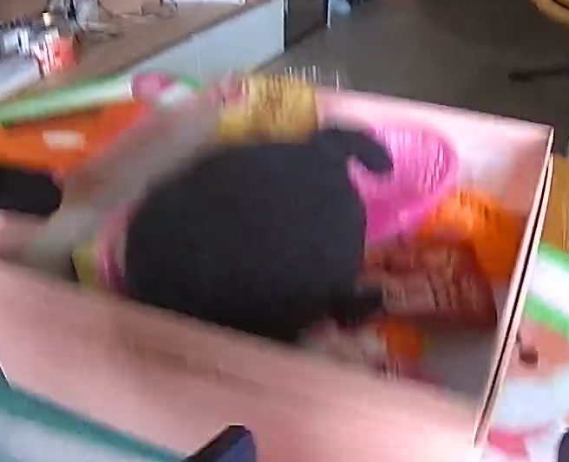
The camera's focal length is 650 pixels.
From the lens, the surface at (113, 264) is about 25.1 centimeters away.
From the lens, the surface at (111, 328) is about 20.4 centimeters away.
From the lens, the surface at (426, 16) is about 277.3 centimeters away.
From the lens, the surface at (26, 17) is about 157.1 centimeters away.
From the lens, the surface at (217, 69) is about 193.9 centimeters away.
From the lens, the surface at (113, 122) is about 49.8 centimeters away.
